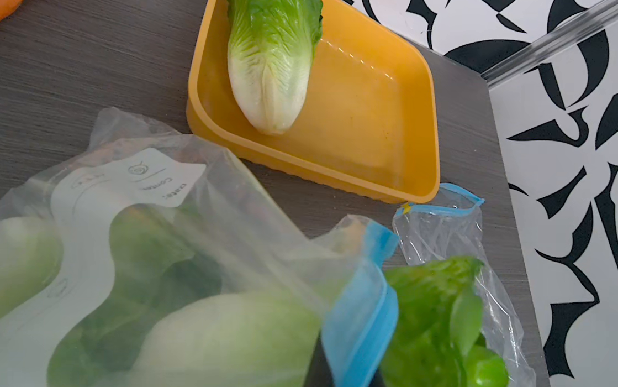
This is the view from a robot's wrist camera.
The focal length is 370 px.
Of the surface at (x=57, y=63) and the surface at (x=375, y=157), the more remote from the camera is the surface at (x=375, y=157).
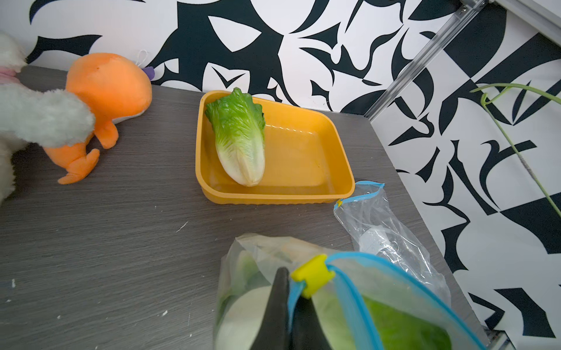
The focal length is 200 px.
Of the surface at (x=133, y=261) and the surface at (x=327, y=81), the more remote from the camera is the surface at (x=327, y=81).
